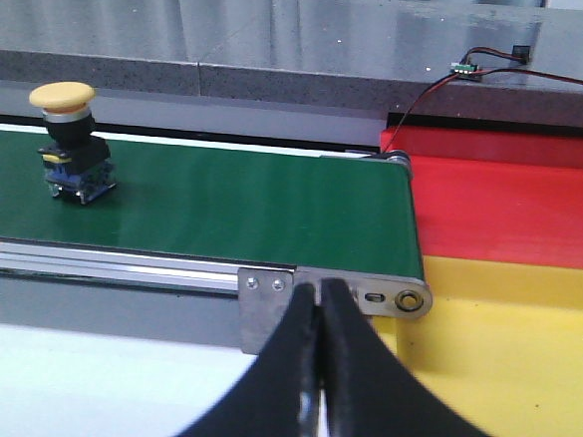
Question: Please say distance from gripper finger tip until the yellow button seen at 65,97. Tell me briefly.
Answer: Looks like 0.263 m.

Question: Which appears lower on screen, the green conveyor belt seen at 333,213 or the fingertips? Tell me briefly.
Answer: In the camera image, the fingertips appear lower than the green conveyor belt seen at 333,213.

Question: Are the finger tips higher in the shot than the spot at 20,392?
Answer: Yep.

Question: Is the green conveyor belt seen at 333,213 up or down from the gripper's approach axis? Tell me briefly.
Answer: Move the gripper down.

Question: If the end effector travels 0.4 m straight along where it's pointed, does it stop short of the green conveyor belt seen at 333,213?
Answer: Nope

